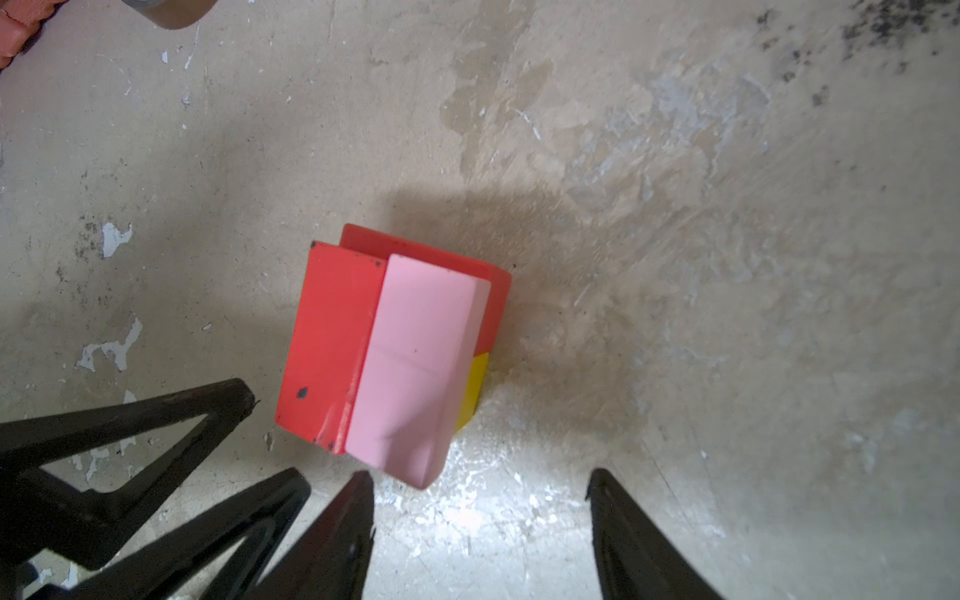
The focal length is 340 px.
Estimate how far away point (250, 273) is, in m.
0.179
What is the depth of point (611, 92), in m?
0.128
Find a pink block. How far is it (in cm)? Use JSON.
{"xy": [431, 305], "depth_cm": 9.8}
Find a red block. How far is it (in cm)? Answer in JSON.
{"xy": [345, 273], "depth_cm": 10.8}
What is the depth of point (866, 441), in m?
0.102
